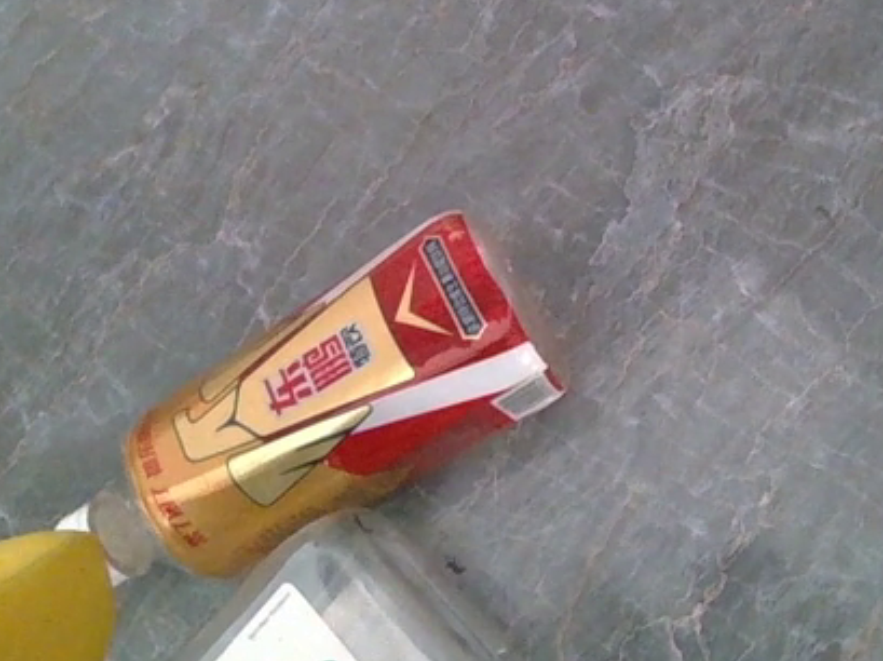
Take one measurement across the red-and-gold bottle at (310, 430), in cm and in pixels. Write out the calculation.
Physical size: about 6.0 cm
Endpoints: (260, 342), (352, 503)
Size in pixels = sqrt((352 - 260)^2 + (503 - 342)^2) = 185 px
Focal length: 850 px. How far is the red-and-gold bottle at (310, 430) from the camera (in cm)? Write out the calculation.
Depth = focal length * physical size / size in pixels = 850 * 6.0 / 185 = 27.6 cm
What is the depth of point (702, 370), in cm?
30.3
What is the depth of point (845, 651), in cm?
26.2
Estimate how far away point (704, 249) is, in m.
0.319
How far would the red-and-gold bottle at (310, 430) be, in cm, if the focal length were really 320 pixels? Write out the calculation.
Depth = focal length * physical size / size in pixels = 320 * 6.0 / 185 = 10.4 cm
